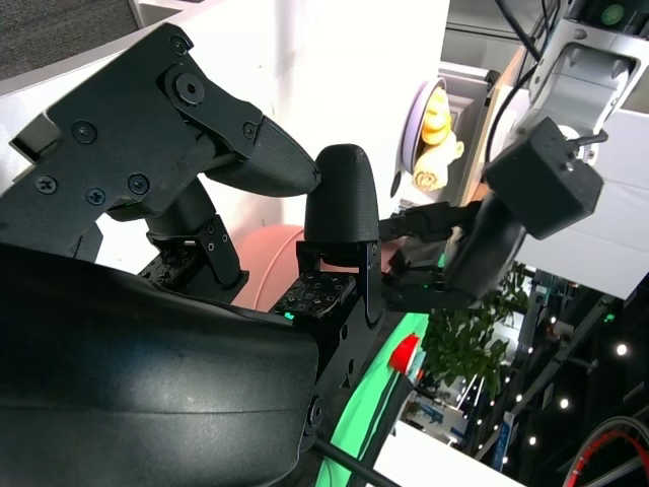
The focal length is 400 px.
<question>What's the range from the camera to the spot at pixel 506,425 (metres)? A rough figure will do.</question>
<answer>4.52 m.</answer>
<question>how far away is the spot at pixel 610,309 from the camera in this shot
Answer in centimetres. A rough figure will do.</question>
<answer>421 cm.</answer>
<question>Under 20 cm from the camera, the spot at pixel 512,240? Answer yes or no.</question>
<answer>No.</answer>
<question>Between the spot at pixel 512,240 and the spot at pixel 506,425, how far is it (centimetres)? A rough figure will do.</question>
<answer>507 cm.</answer>
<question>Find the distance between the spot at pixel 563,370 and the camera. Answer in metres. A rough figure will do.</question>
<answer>4.50 m.</answer>
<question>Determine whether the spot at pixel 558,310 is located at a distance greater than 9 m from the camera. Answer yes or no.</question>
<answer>No.</answer>
